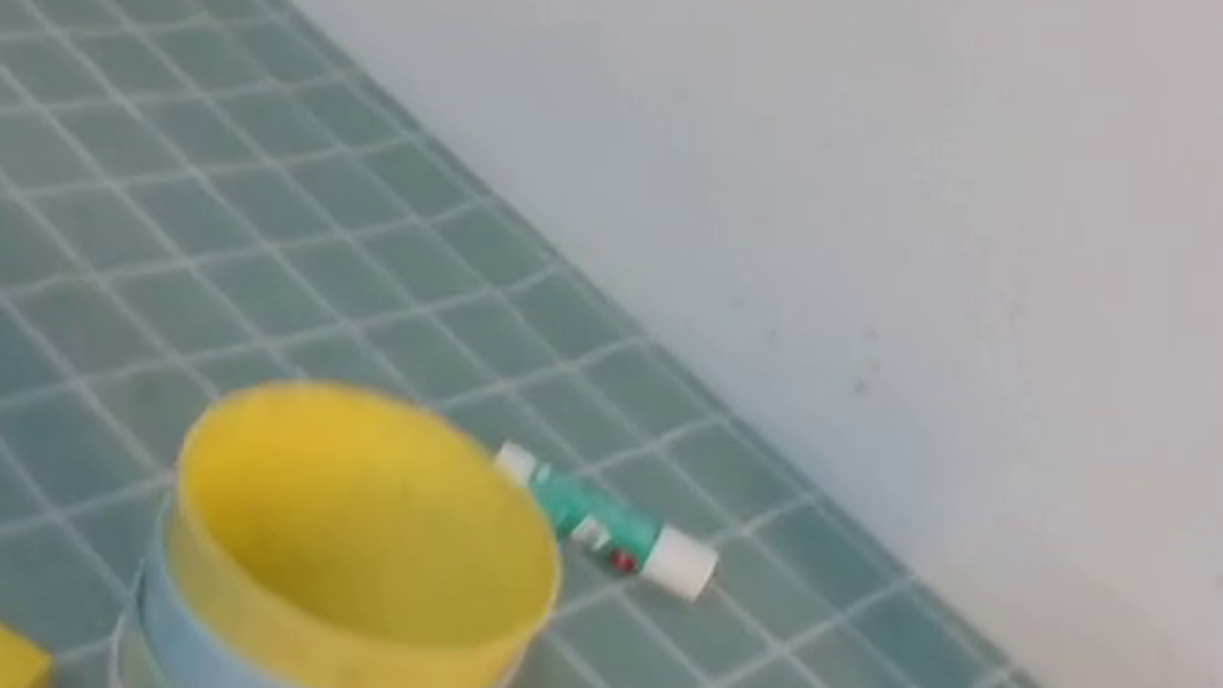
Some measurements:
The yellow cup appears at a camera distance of 350 mm.
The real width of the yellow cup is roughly 75 mm.
